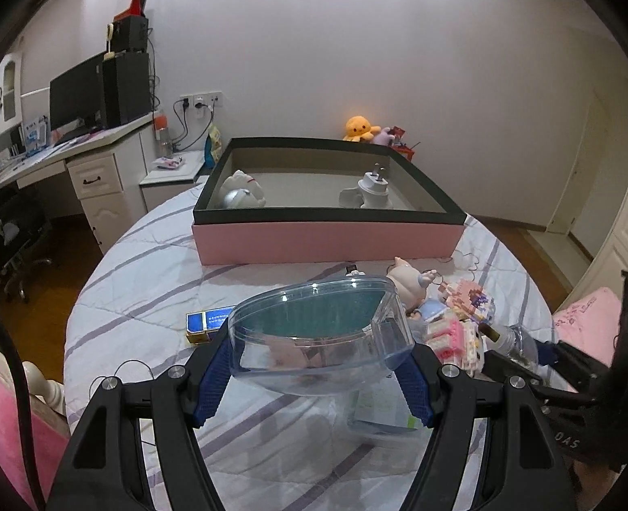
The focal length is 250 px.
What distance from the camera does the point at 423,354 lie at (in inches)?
3.18

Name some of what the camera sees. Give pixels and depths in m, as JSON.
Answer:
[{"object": "baby doll", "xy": [410, 281], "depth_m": 0.183}, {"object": "black-rimmed pink cardboard box", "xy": [329, 241], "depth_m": 0.221}, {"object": "blue-and-gold rectangular box", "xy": [207, 320], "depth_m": 0.159}]

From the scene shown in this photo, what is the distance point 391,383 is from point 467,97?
69.91 inches

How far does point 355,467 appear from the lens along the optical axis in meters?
0.103

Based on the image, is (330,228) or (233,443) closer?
(233,443)

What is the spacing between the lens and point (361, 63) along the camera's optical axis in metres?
1.018

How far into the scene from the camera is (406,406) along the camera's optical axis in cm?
11.1

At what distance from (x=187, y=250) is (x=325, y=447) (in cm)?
20.9

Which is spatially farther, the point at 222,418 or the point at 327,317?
the point at 222,418

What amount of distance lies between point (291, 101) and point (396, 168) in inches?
40.83

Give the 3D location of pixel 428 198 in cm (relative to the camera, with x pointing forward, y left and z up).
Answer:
(29.6, -15.0, 7.5)

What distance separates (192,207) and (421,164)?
1.549m

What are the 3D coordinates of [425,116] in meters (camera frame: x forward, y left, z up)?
(1.238, -0.679, 0.845)

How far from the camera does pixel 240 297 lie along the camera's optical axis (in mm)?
192

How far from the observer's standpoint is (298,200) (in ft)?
1.031

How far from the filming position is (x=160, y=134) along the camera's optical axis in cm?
99.3

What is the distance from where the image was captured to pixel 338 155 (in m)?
0.386

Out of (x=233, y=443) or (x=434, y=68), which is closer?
(x=233, y=443)
